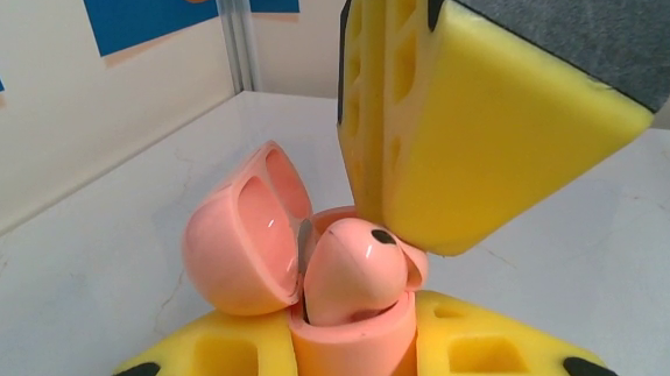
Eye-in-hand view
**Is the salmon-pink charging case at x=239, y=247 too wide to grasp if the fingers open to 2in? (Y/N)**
N

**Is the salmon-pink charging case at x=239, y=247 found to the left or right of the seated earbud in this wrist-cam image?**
left

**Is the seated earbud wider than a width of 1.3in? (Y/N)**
N

